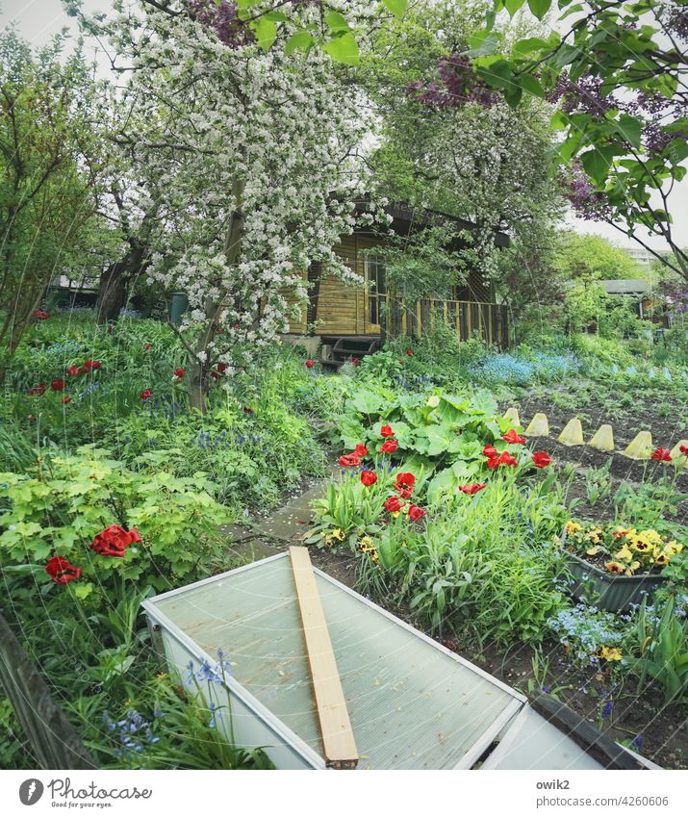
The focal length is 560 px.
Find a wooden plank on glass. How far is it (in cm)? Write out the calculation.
Pixel: (323, 668)
Edges: (298, 548), (344, 768)
Apparent size = √((344 − 298)² + (768 − 548)²) = 225 px
Actual size ≈ 60.4 cm
Depth = focal length × actual size / apparent size = 560 × 60.4 / 225 = 150.3 cm
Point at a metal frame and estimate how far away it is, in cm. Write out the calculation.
Pixel: (278, 723)
Edges: (145, 610), (512, 717)
Apparent size = √((512 − 145)² + (717 − 610)²) = 382 px
Actual size ≈ 94.8 cm
Depth = focal length × actual size / apparent size = 560 × 94.8 / 382 = 139.0 cm
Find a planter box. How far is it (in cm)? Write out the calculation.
Pixel: (609, 585)
Edges: (572, 574), (650, 595)
Apparent size = √((650 − 572)² + (595 − 574)²) = 81 px
Actual size ≈ 32.3 cm
Depth = focal length × actual size / apparent size = 560 × 32.3 / 81 = 223.3 cm
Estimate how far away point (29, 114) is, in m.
2.128
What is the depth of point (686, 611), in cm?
193.4
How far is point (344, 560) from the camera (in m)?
2.651
